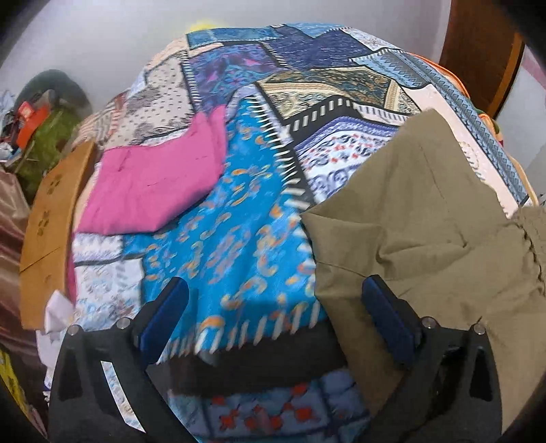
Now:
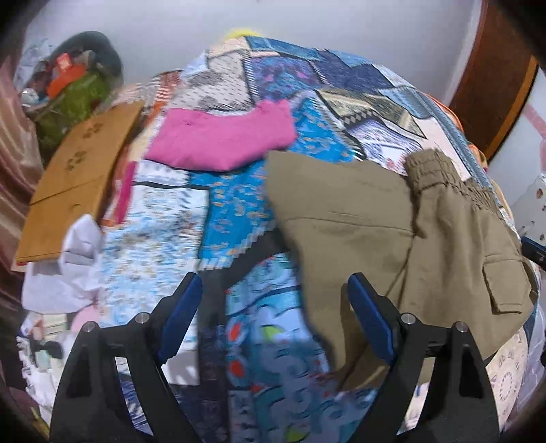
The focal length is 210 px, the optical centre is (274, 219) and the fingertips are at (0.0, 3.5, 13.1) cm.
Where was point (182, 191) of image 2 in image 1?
[116, 265]
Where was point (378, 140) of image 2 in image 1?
[343, 160]
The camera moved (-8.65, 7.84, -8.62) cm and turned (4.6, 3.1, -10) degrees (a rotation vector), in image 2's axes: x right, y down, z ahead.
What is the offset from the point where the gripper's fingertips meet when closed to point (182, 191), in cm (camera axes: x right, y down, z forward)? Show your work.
Same point in image 1: (116, 265)
Lens distortion: too large to triangulate
Depth by eye ≈ 27.7 cm
Right of the camera ≈ -13.1 cm
Down from the camera ≈ -4.1 cm
From the fingertips = (right, down, depth) - fingertips = (-13.1, -4.1, 27.7) - (0.0, 3.5, 13.1) = (-13.1, -7.6, 14.6) cm
Is that point where the fingertips would close? no
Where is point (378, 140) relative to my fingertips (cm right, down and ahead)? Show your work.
Same point in image 1: (343, 160)
Lens distortion: too large to triangulate
Depth by eye ≈ 23.5 cm
Right of the camera ≈ 13.6 cm
Down from the camera ≈ -10.2 cm
From the fingertips = (right, down, depth) - fingertips = (13.6, -10.2, 23.5) - (0.0, 3.5, 13.1) = (13.6, -13.7, 10.4) cm
Is that point where the fingertips would close? no
